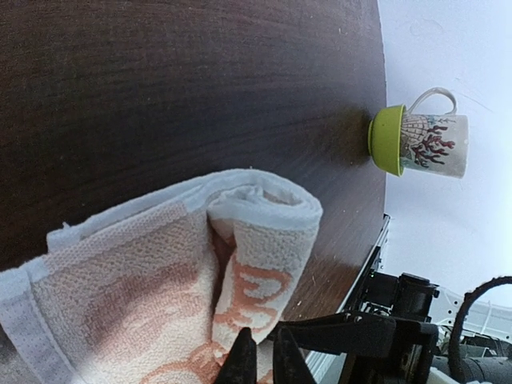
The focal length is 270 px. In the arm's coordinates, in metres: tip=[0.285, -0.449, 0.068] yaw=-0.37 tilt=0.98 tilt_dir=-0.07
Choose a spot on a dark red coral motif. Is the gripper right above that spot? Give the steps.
Dark red coral motif: at (432, 144)
Where the gripper would land: (195, 305)
Offset right in the picture ≈ 0.318 m
Offset up in the picture ≈ 0.088 m
Picture right, in the arm's axes = (cos(yaw), sin(yaw)) = (cos(-0.37), sin(-0.37)) = (0.932, -0.362)
Picture up, in the arm's axes = (-sin(yaw), cos(yaw)) = (0.362, 0.932)
Move = offset right × picture right + offset up × picture up = 0.318 × (0.932, -0.362) + 0.088 × (0.362, 0.932) = (0.328, -0.033) m
Target = tip + move = (0.285, -0.449) + (0.328, -0.033) = (0.613, -0.482) m
Length of the move = √(0.328² + (-0.033)²) = 0.330 m
Lined up (within 0.02 m)? 0.330 ≥ 0.02, so no
